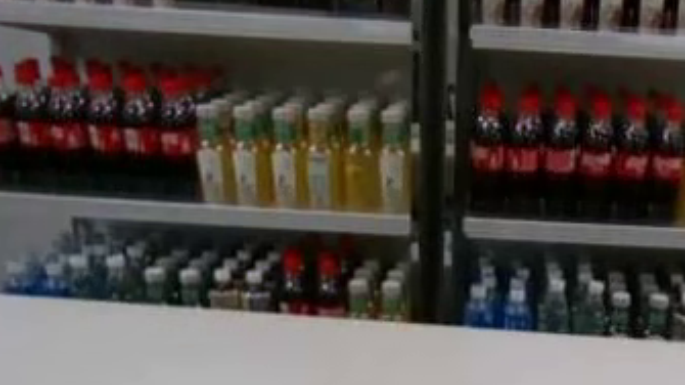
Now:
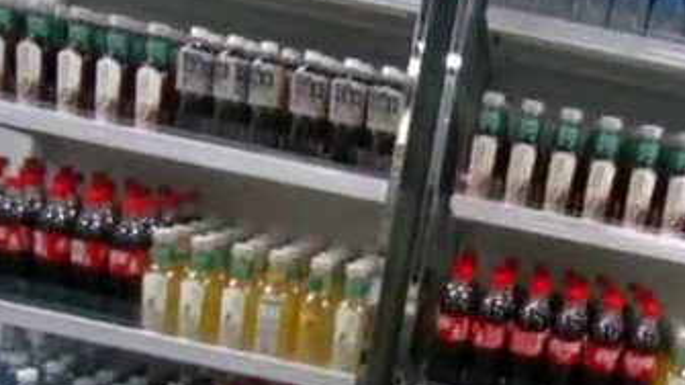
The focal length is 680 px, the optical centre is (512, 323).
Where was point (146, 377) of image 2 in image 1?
[214, 250]
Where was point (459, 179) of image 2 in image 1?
[473, 8]
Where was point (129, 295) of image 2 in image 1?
[189, 174]
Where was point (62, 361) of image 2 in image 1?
[138, 246]
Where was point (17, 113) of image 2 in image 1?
[38, 11]
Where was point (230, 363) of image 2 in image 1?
[292, 222]
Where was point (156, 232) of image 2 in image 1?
[197, 109]
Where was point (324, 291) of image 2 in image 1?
[364, 142]
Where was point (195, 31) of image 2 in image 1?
out of view
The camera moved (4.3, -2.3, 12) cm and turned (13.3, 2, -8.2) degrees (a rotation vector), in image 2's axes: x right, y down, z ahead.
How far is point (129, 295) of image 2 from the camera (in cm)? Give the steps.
Match in image 1: (189, 174)
Lens distortion: small
Corrected for the turn = (189, 174) rotated by (-13.3, -2, 8.2) degrees = (183, 287)
Shift in x = 183 - 129 = 54 px
Pixels from centre = 183 - 512 = -329 px
Depth = (focal length · move right - pixels from centre · move ahead) / shift = (680 · 4.3 - (-329) · 12) / 54 = (2924 - (-3948)) / 54 = 6872 / 54 = 127.3 cm
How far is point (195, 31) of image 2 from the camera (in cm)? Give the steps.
Match in image 1: out of view, so can't triangulate
Depth by eye ≈ 123.3 cm
